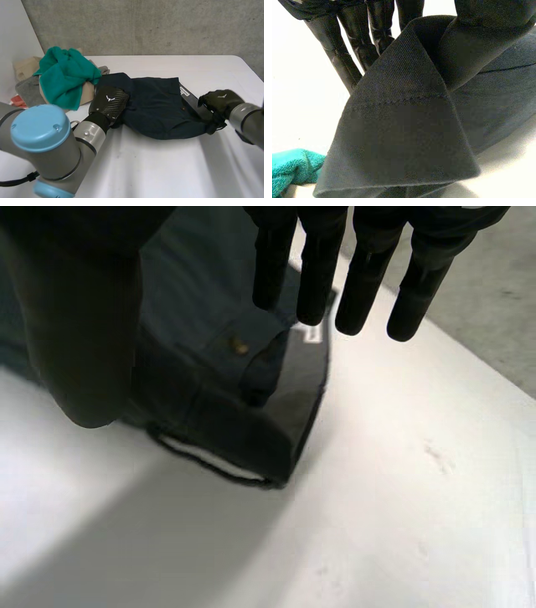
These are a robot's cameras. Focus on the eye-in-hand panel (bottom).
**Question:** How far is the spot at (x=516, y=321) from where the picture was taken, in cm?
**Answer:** Around 57cm.

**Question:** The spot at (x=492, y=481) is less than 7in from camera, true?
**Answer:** No.

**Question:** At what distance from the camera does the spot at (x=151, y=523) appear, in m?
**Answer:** Close to 0.18m.

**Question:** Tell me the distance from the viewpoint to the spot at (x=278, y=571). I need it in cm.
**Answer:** Maybe 19cm.

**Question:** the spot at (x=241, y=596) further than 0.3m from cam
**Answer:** No.

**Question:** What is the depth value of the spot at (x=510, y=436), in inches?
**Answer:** The depth is 17in.

